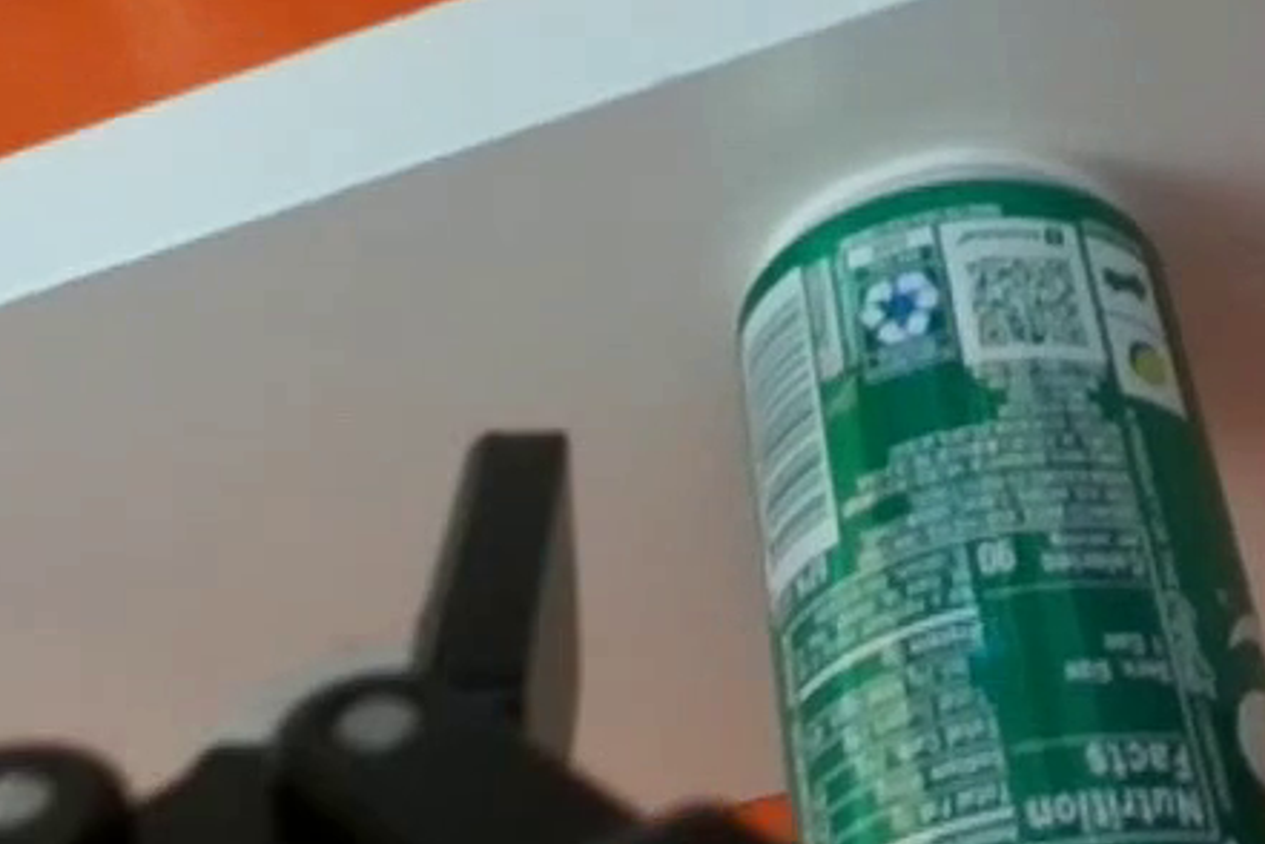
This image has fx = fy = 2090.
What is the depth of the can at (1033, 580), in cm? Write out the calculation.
Physical span ≈ 5.4 cm
Endpoints: (772, 646), (1231, 531)
Span in pixels = √((1231 - 772)² + (646 - 531)²) = 473 px
Depth = focal length · physical span / span in pixels = 2090 · 5.4 / 473 = 23.9 cm
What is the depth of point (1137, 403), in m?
0.245
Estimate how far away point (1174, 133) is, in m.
0.263
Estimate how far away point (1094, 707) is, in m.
0.216
